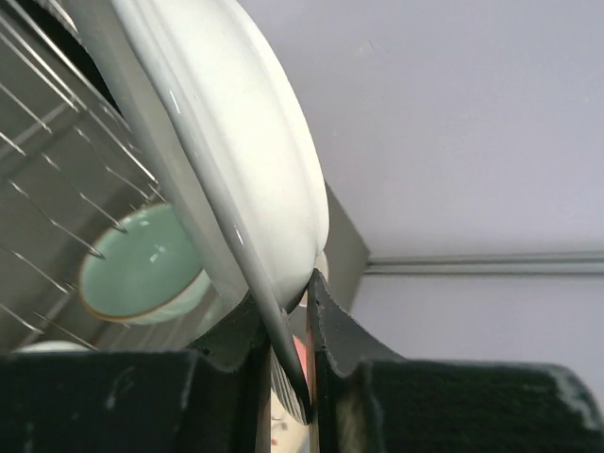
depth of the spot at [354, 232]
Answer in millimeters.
~736 mm

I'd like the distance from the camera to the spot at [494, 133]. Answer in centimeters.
~48.7 cm

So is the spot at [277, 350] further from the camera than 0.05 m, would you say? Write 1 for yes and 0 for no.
1

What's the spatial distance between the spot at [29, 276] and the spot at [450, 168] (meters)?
~0.532 m

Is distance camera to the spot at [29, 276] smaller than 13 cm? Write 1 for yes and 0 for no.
0

